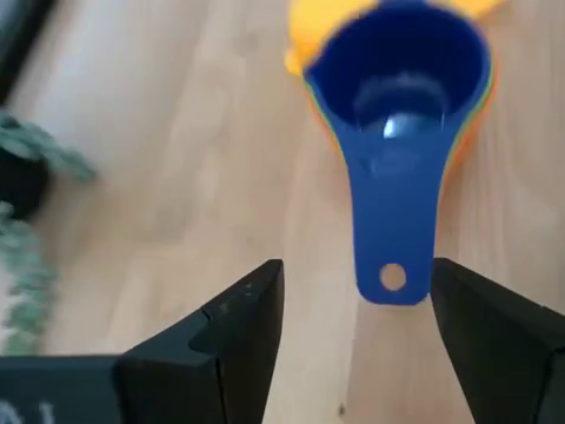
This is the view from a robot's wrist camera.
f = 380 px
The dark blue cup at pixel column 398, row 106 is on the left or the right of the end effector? right
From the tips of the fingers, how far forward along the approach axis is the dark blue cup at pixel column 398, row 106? 11.6 cm
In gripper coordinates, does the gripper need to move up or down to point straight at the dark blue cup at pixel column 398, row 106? up
